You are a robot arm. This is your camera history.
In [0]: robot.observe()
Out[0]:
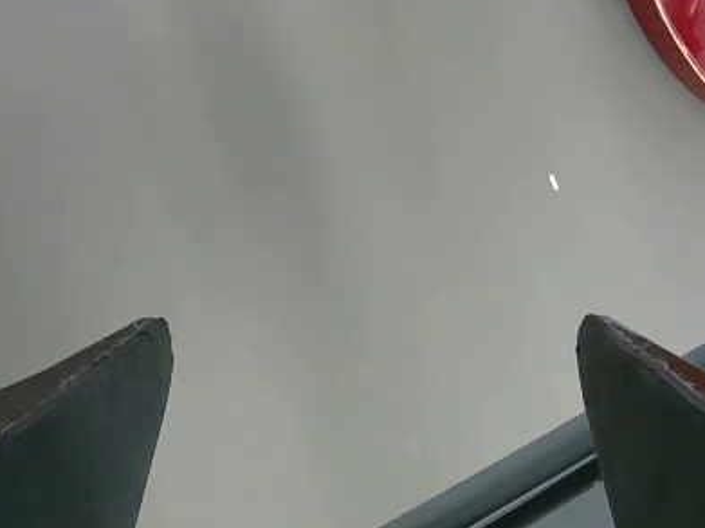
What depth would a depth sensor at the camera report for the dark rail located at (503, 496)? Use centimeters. approximately 35.7 cm
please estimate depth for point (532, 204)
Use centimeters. approximately 32.5 cm
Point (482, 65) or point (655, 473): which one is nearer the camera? point (655, 473)
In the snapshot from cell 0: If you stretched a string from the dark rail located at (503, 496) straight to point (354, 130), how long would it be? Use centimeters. approximately 20.0 cm
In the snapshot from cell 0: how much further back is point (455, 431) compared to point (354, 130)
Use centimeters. approximately 4.3 cm
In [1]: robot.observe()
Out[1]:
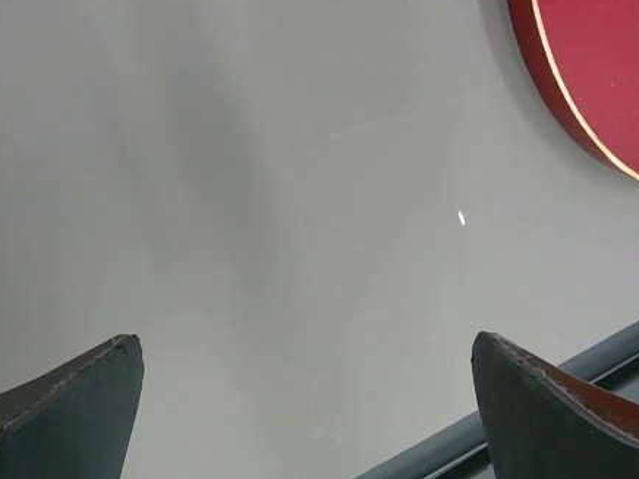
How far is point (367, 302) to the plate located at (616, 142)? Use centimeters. approximately 19.1 cm
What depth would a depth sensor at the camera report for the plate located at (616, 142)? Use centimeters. approximately 36.0 cm
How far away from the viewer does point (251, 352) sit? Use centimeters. approximately 28.3 cm
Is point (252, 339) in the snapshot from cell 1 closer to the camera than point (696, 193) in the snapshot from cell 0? yes
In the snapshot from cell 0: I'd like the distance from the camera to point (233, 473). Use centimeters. approximately 29.6 cm
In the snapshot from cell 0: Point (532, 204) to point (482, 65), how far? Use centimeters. approximately 6.8 cm
